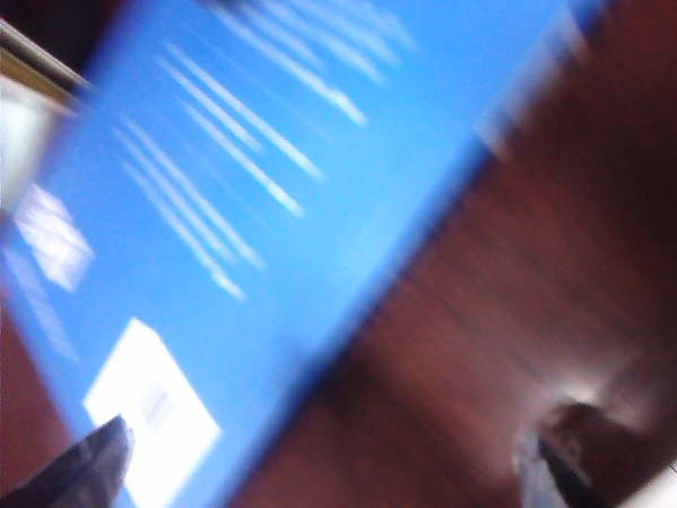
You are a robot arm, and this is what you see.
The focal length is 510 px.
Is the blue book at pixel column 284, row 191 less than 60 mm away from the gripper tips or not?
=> Nope.
